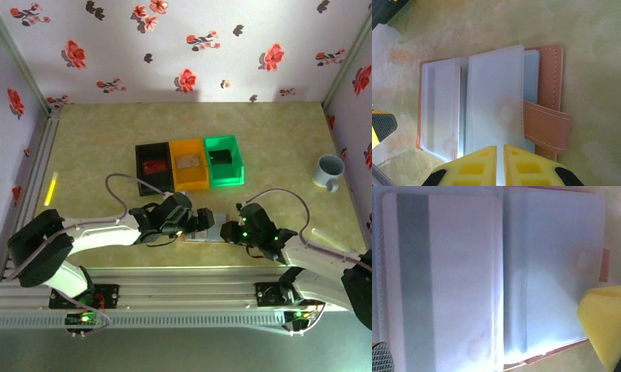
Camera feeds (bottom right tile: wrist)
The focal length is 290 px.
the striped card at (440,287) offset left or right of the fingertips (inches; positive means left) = 1.6
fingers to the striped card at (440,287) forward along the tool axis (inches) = 1.4
